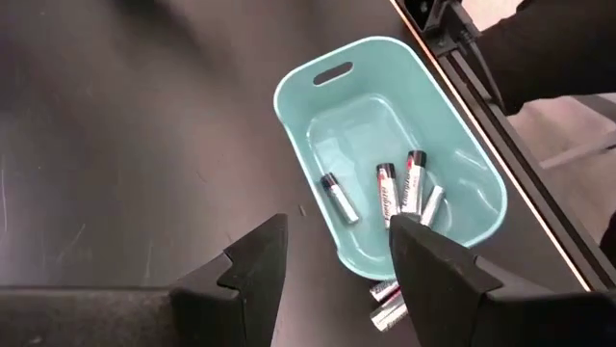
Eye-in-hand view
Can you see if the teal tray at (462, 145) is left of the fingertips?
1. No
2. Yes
1
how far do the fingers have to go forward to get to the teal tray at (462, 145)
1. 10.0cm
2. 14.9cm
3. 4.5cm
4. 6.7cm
1
